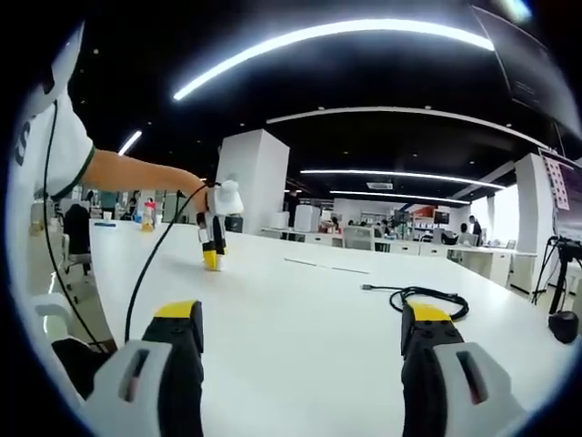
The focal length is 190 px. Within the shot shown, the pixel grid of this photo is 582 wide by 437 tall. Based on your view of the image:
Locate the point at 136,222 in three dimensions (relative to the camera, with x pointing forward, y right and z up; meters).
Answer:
(1.181, -1.400, -0.005)

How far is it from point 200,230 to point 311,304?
0.282m

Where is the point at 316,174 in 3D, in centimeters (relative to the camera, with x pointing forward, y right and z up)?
(573.5, 44.0, 145.3)

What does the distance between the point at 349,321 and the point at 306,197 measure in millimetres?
5618

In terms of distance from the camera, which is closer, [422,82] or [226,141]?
[422,82]

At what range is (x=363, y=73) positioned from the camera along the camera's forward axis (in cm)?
180.2

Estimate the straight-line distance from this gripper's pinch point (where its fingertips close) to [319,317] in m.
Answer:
0.154

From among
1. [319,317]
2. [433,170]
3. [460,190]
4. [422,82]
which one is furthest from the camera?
[460,190]

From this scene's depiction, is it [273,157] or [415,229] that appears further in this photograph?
[415,229]

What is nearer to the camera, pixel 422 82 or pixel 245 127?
pixel 422 82

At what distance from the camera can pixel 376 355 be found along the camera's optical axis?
159 mm

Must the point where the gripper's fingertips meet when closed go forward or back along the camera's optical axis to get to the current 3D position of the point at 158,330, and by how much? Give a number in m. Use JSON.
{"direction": "back", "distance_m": 0.065}

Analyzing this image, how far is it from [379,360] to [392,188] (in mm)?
5942

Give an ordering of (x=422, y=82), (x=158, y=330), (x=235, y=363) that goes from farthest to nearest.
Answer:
1. (x=422, y=82)
2. (x=235, y=363)
3. (x=158, y=330)

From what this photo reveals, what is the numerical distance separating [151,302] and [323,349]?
24.2 cm

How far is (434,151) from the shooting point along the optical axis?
10.557 ft

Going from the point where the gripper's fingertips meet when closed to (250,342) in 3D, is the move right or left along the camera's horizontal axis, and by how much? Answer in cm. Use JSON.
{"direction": "left", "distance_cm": 6.7}

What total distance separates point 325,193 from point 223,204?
5465mm

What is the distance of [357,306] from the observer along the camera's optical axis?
0.302 meters

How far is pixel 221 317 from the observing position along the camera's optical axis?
0.217m

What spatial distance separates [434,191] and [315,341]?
6722 millimetres

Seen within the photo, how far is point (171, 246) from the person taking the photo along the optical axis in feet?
2.000

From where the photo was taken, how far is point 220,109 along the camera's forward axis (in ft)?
9.113

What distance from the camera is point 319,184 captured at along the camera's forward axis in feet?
19.699

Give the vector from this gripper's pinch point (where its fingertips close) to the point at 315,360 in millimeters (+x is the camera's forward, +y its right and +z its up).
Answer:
(28, 2, -83)

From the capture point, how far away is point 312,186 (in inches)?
230.66

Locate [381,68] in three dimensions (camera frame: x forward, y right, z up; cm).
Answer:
(164.2, 98.3, 188.6)
